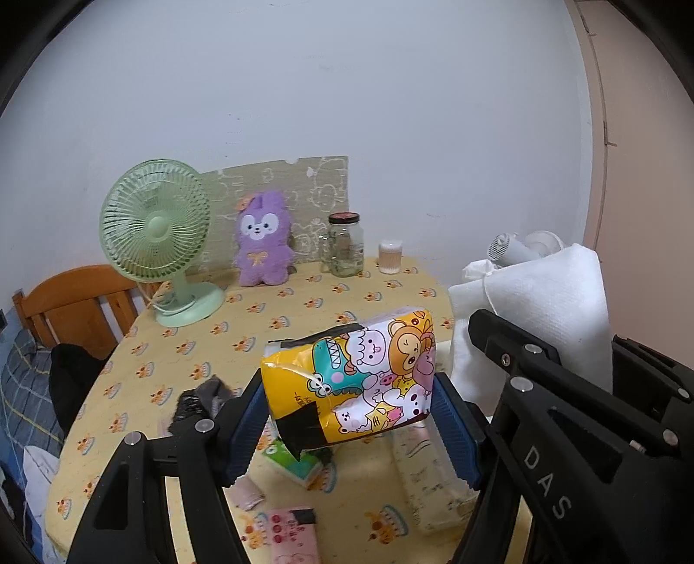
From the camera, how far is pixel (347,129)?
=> Roughly 567mm
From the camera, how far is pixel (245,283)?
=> Roughly 601mm
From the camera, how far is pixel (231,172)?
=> Roughly 562mm
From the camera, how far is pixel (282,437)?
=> Roughly 97mm
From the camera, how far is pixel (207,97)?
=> Roughly 440mm
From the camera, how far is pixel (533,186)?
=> Roughly 719mm
